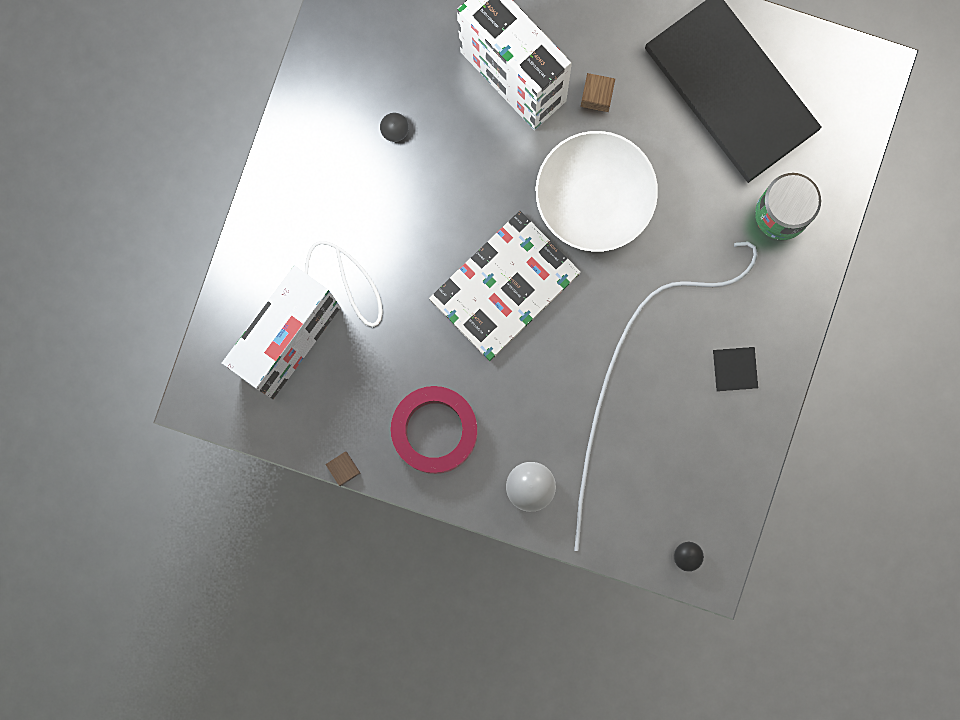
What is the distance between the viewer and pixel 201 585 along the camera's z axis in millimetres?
3506

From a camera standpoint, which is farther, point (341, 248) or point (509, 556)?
point (509, 556)

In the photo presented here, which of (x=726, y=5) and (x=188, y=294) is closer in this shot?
(x=726, y=5)

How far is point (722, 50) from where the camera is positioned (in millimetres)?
2706

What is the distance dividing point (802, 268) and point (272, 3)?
1322mm

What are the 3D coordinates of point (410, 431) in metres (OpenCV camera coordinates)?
(-0.094, 0.097, 2.689)

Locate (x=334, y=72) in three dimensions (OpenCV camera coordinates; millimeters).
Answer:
(-201, -396, 2736)

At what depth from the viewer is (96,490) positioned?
3.524m

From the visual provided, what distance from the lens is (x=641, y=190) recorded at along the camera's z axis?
2695mm

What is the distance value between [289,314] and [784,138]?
0.721 m

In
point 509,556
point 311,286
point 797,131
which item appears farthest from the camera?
point 509,556

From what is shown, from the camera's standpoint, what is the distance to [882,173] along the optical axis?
3.560m

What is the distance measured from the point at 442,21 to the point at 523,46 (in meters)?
0.264

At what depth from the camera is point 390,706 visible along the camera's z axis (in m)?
3.483

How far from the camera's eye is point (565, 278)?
268.4cm

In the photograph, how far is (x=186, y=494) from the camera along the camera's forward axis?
352.2cm

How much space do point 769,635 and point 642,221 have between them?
1.092 m
